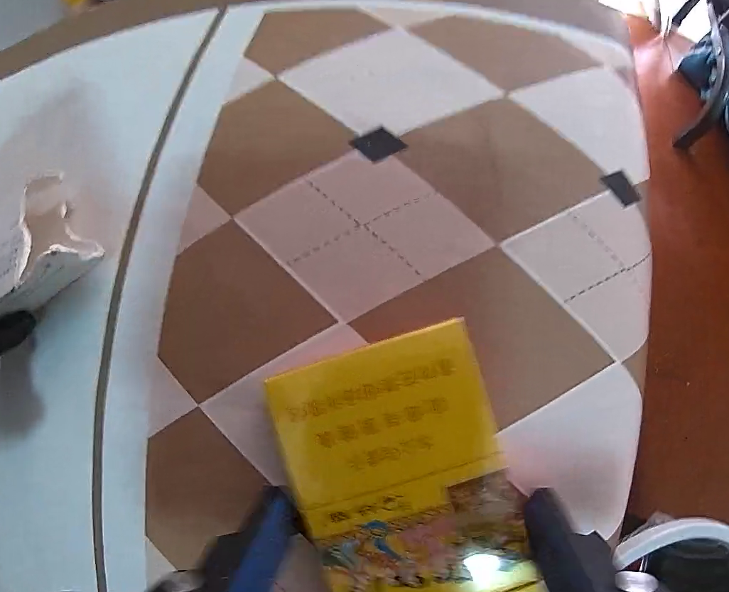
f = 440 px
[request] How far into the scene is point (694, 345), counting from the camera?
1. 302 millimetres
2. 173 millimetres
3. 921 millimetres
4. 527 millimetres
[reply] 4
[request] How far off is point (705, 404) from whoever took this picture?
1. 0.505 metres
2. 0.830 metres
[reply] 1
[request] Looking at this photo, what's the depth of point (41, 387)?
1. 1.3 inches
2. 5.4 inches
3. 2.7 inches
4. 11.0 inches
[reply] 2
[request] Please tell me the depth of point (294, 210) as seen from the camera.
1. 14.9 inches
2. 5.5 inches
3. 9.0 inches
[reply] 2
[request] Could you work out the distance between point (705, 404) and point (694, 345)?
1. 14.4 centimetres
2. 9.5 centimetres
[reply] 2
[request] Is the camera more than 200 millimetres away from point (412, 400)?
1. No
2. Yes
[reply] 1
